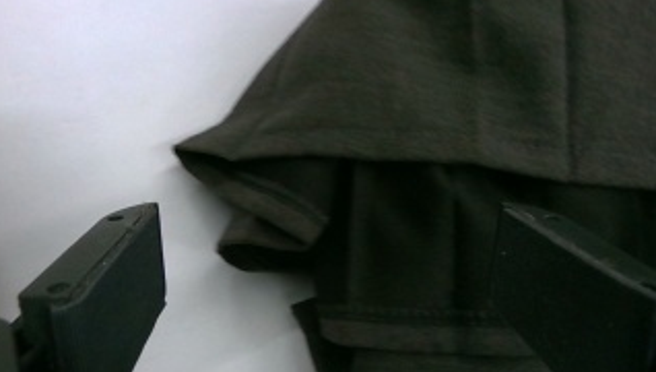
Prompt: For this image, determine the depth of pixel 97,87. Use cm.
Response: 22.7 cm

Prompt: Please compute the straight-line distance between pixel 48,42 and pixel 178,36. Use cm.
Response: 7.0 cm

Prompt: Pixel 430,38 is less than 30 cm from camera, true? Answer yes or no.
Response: yes

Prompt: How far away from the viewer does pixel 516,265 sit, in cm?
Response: 9.0 cm

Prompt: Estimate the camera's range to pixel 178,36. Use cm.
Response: 26.2 cm

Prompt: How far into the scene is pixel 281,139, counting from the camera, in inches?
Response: 7.0 in

